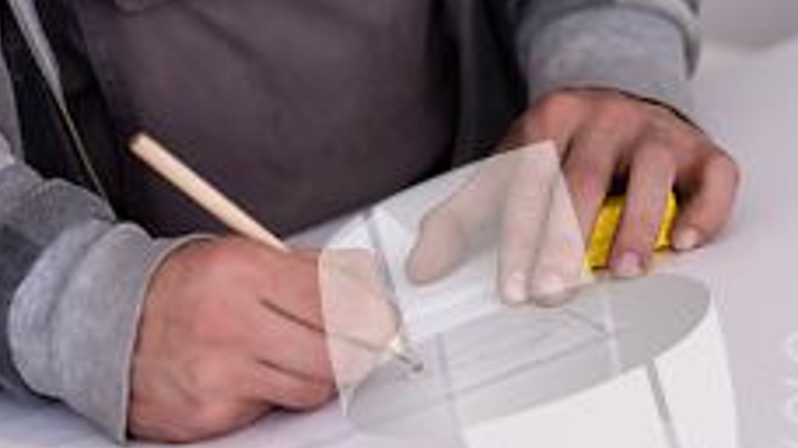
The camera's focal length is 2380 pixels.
Measured across, the pencil at x=225, y=211 comes to 0.8 cm.
